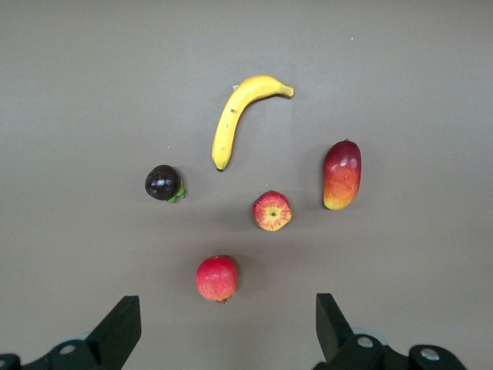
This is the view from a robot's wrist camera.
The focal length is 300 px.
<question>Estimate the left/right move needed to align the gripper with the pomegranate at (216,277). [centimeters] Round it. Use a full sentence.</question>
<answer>The sideways correction needed to align the end effector with the pomegranate at (216,277) is 5 centimeters left.</answer>
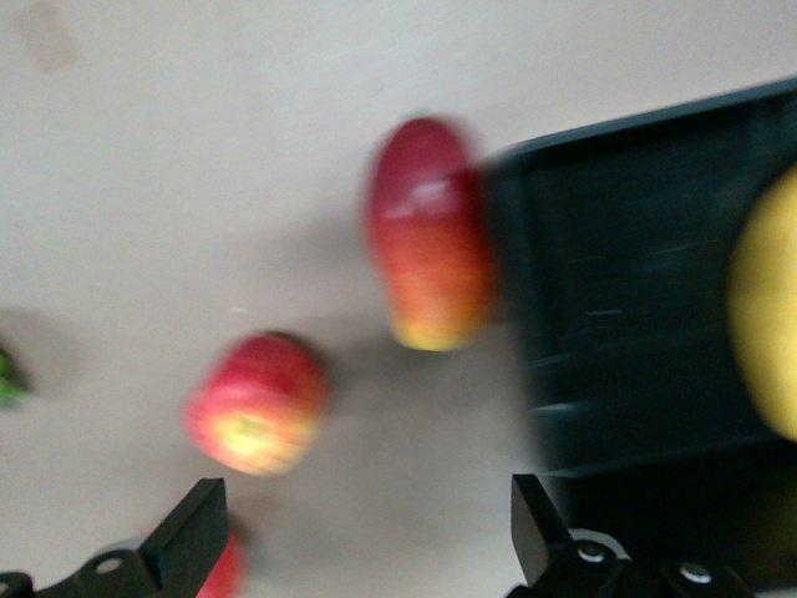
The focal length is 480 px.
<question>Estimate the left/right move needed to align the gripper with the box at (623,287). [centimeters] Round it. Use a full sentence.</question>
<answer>The sideways correction needed to align the end effector with the box at (623,287) is 14 centimeters right.</answer>
